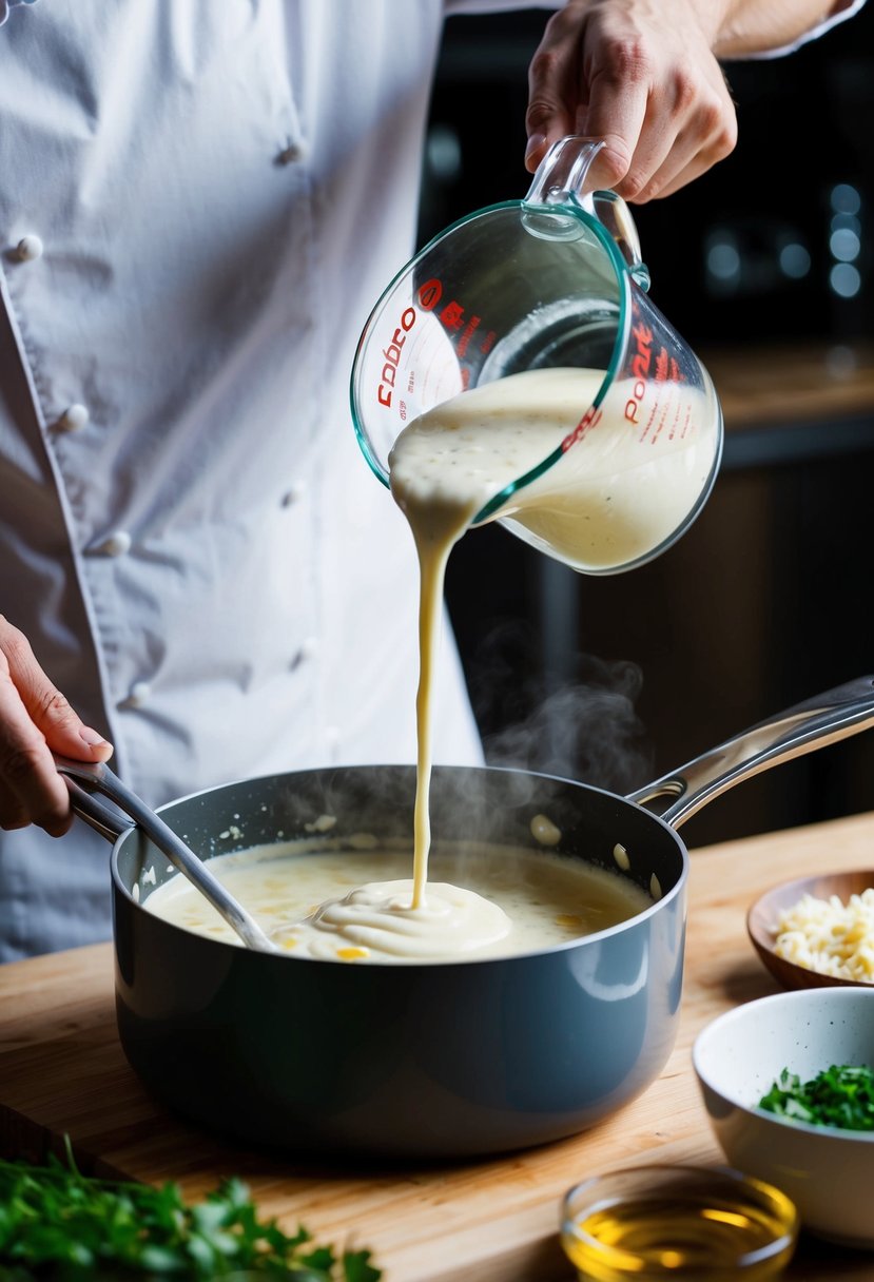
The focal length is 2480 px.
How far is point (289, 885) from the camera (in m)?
0.966
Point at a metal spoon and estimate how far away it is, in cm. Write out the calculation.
Position in the image: (158, 835)
Edge pixels: (55, 755), (278, 950)
Size in the image = √((278 − 55)² + (950 − 755)²) = 296 px
Physical size ≈ 10.2 cm
Depth = focal length × physical size ÷ size in the image = 2480 × 10.2 ÷ 296 = 85.5 cm
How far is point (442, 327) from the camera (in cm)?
92.0
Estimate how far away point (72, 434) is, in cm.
101.7
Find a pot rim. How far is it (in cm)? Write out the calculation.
Position in the image: (413, 967)
Edge pixels: (111, 870), (684, 874)
Size in the image = √((684 − 111)² + (874 − 870)²) = 573 px
Physical size ≈ 18.6 cm
Depth = focal length × physical size ÷ size in the image = 2480 × 18.6 ÷ 573 = 80.5 cm
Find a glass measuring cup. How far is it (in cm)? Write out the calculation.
Position in the image: (589, 353)
Edge pixels: (455, 226), (666, 545)
Size in the image = √((666 − 455)² + (545 − 226)²) = 382 px
Physical size ≈ 13.8 cm
Depth = focal length × physical size ÷ size in the image = 2480 × 13.8 ÷ 382 = 89.6 cm
